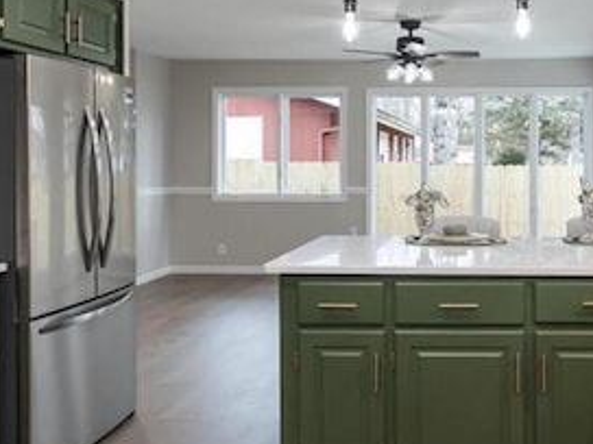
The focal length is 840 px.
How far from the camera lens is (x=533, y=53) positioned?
8.63m

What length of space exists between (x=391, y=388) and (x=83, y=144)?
5.51ft

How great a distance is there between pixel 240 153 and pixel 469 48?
3.03 m

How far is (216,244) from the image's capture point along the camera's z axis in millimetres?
9975

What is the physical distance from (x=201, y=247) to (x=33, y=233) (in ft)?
21.9

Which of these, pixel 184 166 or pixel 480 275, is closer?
pixel 480 275

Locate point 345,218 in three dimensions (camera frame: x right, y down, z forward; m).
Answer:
(0.57, -0.04, 9.60)

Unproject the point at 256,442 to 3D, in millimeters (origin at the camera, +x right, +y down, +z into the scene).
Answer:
(-172, 990, 3799)

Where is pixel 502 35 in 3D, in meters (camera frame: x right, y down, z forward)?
(1.90, -1.72, 7.58)

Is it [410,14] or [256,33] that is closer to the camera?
[410,14]

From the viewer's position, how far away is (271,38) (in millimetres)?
8102

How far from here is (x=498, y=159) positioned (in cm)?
927

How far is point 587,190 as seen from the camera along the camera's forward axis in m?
3.81

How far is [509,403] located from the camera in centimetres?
285

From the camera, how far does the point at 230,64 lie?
984cm

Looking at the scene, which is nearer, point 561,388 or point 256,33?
point 561,388

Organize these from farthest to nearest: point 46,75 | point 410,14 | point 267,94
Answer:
point 267,94 > point 410,14 > point 46,75

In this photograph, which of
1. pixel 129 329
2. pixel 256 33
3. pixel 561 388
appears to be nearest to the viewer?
pixel 561 388

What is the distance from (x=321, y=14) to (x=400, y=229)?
3.40 metres

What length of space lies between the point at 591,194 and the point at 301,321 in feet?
5.40

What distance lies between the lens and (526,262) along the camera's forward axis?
294 centimetres

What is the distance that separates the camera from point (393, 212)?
31.3ft

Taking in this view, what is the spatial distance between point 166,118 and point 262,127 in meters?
1.08
